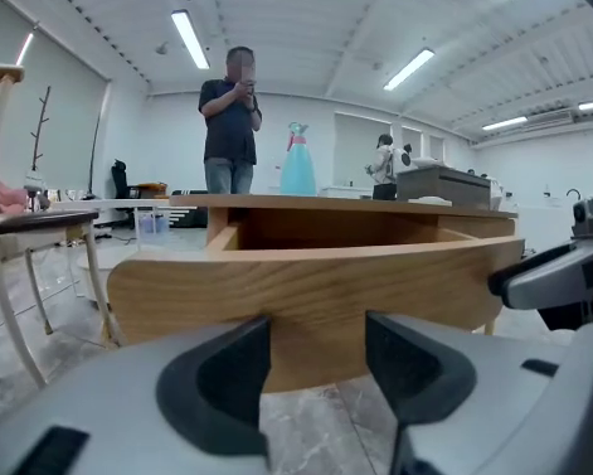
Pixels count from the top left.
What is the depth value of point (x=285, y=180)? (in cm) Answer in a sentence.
From where the picture was taken, point (x=285, y=180) is about 39.9 centimeters away.
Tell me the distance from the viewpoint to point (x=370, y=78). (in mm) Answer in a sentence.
Measured from the camera, point (x=370, y=78) is 2613 millimeters away.
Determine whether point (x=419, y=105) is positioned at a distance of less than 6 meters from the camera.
yes
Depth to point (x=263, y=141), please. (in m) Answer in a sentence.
Point (x=263, y=141) is at a depth of 3.379 meters.
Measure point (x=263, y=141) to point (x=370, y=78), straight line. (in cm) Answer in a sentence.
Point (x=370, y=78) lies at a distance from point (x=263, y=141) of about 234.8 centimeters.
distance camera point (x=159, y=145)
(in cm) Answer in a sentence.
From where the picture was taken, point (x=159, y=145) is about 307.1 centimeters away.
